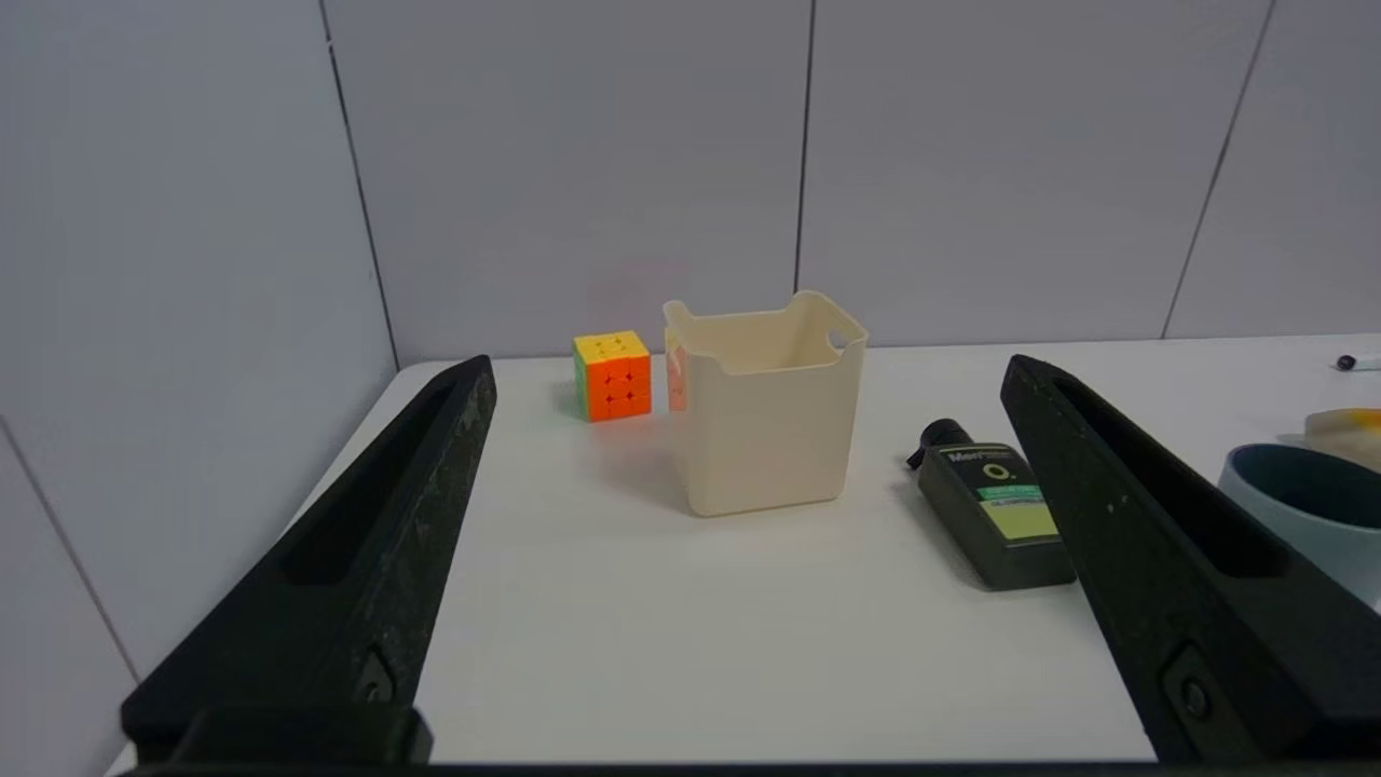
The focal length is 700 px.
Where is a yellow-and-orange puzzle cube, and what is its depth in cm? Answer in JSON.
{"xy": [611, 354], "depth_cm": 57.6}
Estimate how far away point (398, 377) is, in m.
0.678
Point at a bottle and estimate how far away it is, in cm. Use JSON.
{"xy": [975, 478], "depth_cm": 43.7}
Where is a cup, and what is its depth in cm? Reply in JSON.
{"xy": [1330, 527], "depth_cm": 28.8}
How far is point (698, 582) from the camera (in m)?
0.419
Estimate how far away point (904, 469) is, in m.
0.520
